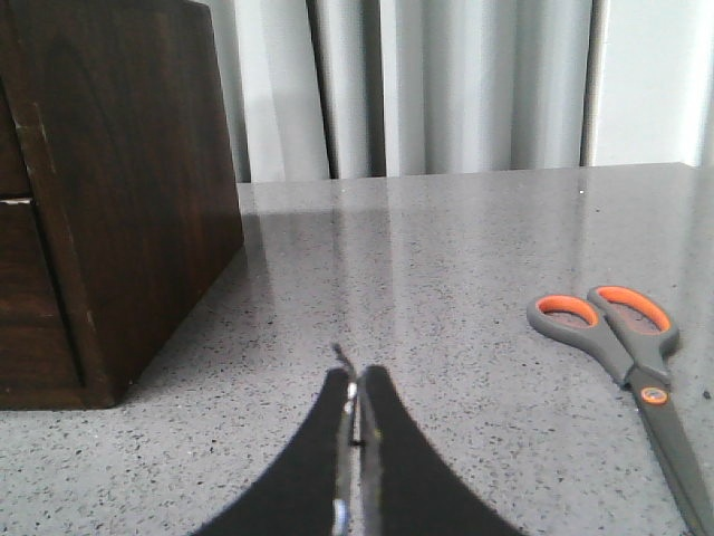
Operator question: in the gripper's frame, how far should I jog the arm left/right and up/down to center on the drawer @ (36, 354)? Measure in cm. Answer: left by 16.0; down by 7.1
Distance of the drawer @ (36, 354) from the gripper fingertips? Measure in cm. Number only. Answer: 22.5
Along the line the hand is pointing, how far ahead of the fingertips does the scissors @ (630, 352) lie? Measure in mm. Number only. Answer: 153
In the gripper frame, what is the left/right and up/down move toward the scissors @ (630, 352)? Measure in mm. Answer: right by 144; down by 78
